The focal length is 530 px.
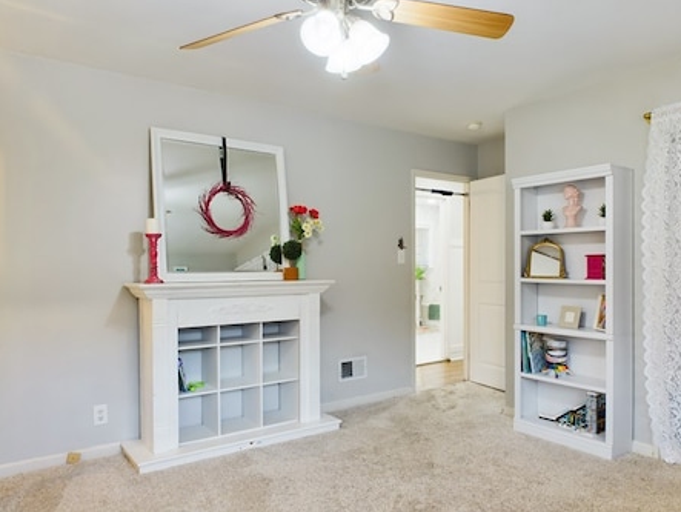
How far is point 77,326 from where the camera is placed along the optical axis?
3.23m

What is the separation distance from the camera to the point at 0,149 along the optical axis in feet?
9.89

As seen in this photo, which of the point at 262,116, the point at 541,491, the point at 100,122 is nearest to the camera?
the point at 541,491

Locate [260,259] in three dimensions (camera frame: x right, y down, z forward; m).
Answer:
(-0.56, 0.02, 3.79)

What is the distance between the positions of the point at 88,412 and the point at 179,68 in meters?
2.14

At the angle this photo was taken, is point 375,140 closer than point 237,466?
No

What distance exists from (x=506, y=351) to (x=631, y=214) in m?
1.65

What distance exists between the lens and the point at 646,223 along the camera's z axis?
3038 mm

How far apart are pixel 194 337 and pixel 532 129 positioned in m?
2.80

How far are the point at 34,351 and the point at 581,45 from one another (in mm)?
3488

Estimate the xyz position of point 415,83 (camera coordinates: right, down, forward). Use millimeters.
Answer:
(495, -1126, 3399)

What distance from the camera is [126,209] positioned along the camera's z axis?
3.39 m

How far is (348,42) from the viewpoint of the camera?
1.78 meters

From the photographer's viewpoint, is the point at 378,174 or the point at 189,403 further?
the point at 378,174

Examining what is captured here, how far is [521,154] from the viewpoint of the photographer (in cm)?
389

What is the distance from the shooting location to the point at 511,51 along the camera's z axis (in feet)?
9.41

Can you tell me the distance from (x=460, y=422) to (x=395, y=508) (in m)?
1.45

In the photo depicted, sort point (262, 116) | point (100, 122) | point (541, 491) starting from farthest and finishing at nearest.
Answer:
point (262, 116) → point (100, 122) → point (541, 491)

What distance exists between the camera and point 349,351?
433 cm

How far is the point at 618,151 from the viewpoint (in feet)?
10.7

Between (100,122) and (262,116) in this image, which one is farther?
(262,116)

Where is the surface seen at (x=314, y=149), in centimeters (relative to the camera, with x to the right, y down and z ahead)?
(-20, -83, 414)

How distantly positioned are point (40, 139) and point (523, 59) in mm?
2825
